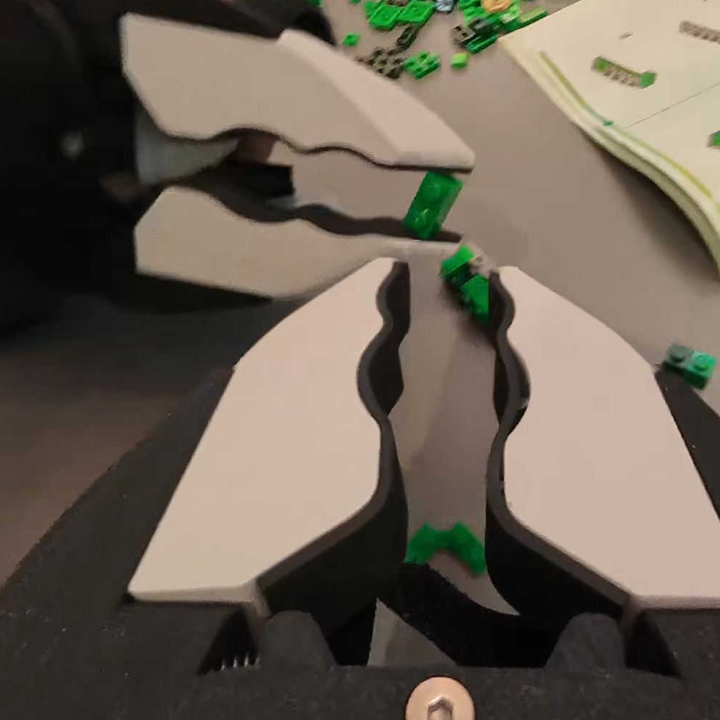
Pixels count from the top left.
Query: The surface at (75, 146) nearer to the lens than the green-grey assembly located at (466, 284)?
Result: Yes.
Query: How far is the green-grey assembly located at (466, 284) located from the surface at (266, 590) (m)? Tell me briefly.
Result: roughly 0.175m
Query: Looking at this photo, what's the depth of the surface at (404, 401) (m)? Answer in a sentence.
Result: The depth is 0.230m.
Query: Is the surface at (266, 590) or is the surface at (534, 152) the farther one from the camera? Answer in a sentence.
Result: The surface at (534, 152) is farther.
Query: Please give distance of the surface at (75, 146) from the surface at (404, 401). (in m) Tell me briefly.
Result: 0.135m
